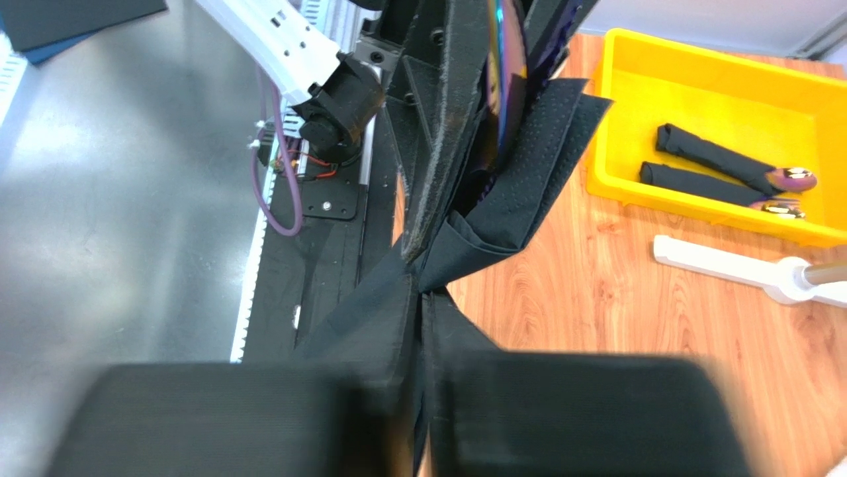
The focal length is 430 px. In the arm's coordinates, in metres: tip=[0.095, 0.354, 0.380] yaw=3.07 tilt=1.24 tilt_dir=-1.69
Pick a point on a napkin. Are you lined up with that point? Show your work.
Napkin: pixel (531, 174)
Going straight down, the gripper lands at: (416, 286)
Error right in the picture ~ 0.024 m
Error up in the picture ~ 0.017 m
Picture right, in the arm's axes = (cos(yaw), sin(yaw)) = (cos(3.07), sin(3.07)) = (-0.997, 0.072)
Picture up, in the arm's axes = (-sin(yaw), cos(yaw)) = (-0.072, -0.997)
Move = error right * picture right + error up * picture up = 0.024 * (-0.997, 0.072) + 0.017 * (-0.072, -0.997) = (-0.025, -0.015) m
Target = tip + move = (0.095, 0.354) + (-0.025, -0.015) = (0.070, 0.339) m
Distance to move = sqrt((-0.025)**2 + (-0.015)**2) = 0.029 m
Lined up (within 0.02 m)? 0.029 >= 0.02, so no
